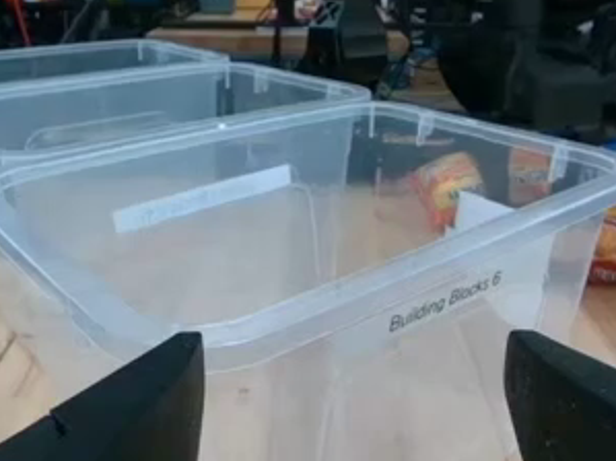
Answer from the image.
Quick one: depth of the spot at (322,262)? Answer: Its depth is about 0.463 meters.
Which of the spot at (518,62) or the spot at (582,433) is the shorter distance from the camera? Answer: The spot at (582,433) is nearer the lens.
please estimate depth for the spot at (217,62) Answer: 0.579 meters from the camera.
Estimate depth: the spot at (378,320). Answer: About 0.223 meters from the camera.
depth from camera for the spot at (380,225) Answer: It's roughly 0.449 meters from the lens.
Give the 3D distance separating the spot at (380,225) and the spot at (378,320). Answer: Estimated: 0.229 meters.
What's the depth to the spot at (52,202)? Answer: 0.317 meters.
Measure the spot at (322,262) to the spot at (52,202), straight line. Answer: roughly 0.200 meters
